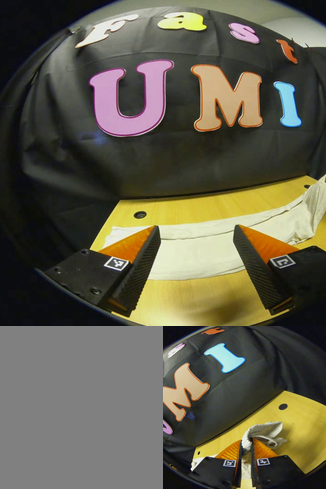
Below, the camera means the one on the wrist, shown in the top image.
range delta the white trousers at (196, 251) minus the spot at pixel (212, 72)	-131mm.
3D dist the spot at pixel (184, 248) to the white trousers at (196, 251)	36mm.
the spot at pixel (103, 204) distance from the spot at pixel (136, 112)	481mm.
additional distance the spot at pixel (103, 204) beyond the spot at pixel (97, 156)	86mm.
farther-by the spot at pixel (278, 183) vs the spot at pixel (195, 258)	290mm.
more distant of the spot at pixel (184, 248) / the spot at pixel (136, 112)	The spot at pixel (136, 112).
